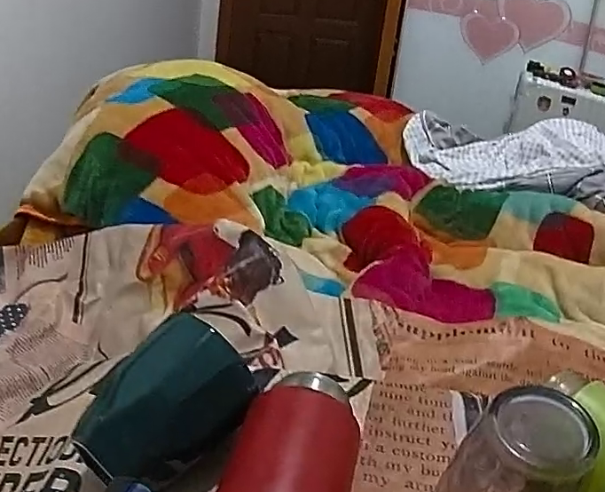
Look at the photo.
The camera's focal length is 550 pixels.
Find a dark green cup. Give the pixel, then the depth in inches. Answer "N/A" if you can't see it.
166,407, 9.7 in

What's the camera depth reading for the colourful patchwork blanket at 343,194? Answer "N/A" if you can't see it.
31.6 in

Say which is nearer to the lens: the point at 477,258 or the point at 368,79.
the point at 477,258

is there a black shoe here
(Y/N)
N

